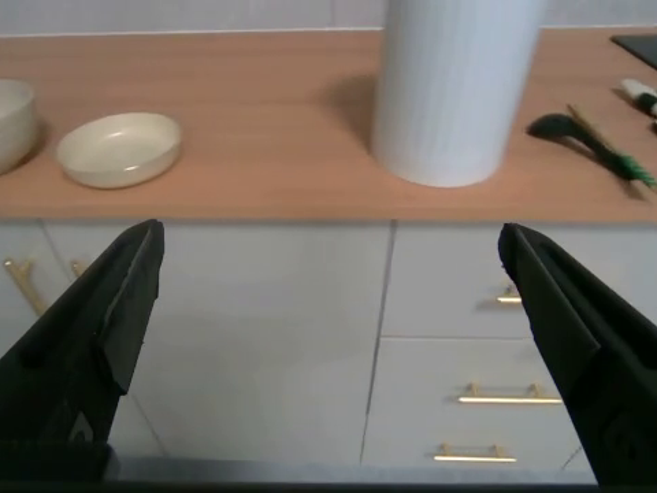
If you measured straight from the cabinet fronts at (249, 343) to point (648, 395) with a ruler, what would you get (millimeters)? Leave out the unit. 556
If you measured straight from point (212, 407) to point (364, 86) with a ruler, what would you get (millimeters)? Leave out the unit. 551
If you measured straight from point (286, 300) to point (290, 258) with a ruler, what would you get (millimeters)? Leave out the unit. 71
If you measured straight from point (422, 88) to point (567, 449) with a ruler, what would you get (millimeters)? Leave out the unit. 722
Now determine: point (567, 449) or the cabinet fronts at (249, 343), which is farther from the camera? point (567, 449)
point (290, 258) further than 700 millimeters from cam No
